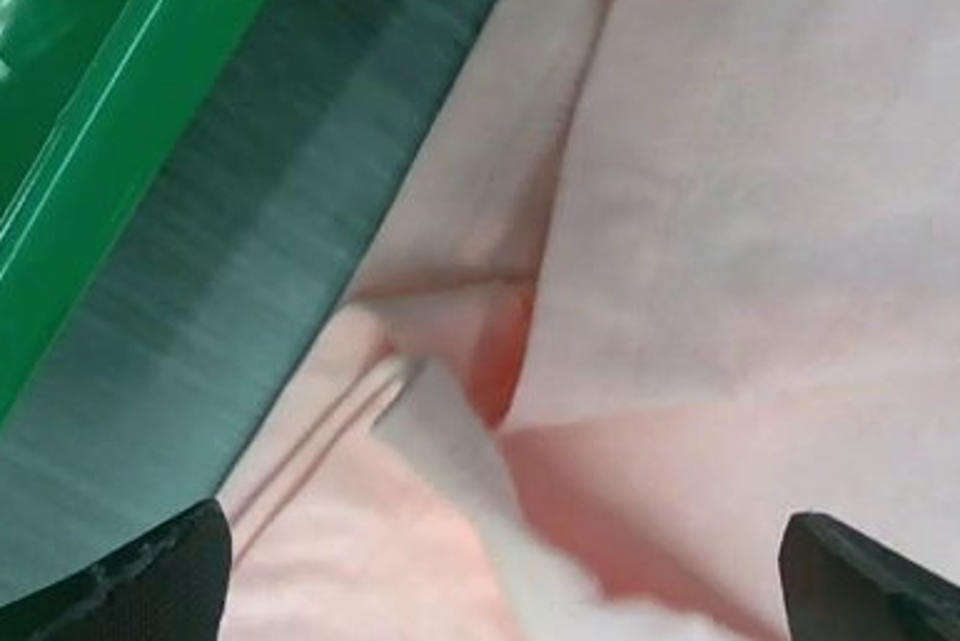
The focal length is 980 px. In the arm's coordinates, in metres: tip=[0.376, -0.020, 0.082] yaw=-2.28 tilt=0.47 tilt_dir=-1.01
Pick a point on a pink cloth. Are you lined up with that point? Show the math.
Pink cloth: pixel (936, 163)
Spot straight below the gripper: (469, 362)
Offset right in the picture: about 0.098 m
Offset up in the picture: about 0.041 m
Picture right, in the arm's axes = (cos(yaw), sin(yaw)) = (cos(-2.28), sin(-2.28)) = (-0.651, -0.759)
Picture up, in the arm's axes = (-sin(yaw), cos(yaw)) = (0.759, -0.651)
Move = offset right * picture right + offset up * picture up = 0.098 * (-0.651, -0.759) + 0.041 * (0.759, -0.651) = (-0.033, -0.101) m
New position = tip + move = (0.376, -0.020) + (-0.033, -0.101) = (0.343, -0.121) m
Length of the move = sqrt((-0.033)^2 + (-0.101)^2) = 0.106 m
Lined up (within 0.02 m)? 0.106 >= 0.02, so no
